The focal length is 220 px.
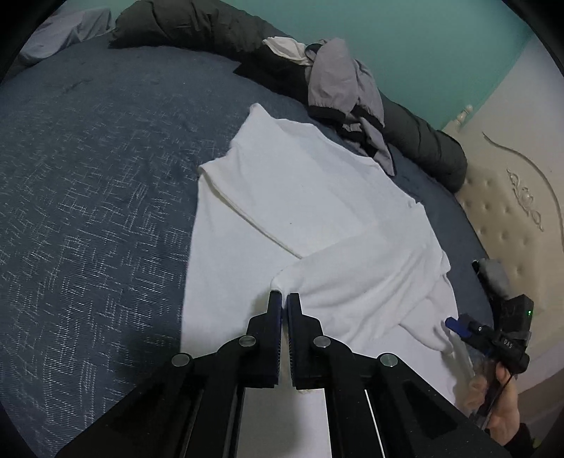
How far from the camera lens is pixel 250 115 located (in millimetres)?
278

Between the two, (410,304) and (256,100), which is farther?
(256,100)

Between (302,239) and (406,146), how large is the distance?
2.878ft

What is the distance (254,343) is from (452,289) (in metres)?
0.48

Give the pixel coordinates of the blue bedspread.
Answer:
[88, 175]

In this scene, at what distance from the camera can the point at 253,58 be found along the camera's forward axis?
0.40 m

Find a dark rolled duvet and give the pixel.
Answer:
[197, 25]

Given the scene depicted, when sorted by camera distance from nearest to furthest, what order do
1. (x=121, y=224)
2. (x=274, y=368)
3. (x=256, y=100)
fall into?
(x=274, y=368) → (x=121, y=224) → (x=256, y=100)

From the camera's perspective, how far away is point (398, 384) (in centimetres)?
5.0

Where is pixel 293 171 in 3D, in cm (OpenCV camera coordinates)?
(1.2, -8.5, 26.0)

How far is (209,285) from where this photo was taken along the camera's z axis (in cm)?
14.5

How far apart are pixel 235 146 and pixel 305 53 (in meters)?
0.54

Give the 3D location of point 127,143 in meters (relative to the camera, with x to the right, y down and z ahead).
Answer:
(-0.160, -0.100, 0.164)

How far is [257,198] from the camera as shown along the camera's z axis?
0.666 feet

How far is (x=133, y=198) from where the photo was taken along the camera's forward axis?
143 mm

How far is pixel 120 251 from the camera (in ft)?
0.40

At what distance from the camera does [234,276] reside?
0.16 m

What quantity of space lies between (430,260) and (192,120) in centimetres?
45.9

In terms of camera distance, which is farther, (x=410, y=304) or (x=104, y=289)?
(x=410, y=304)
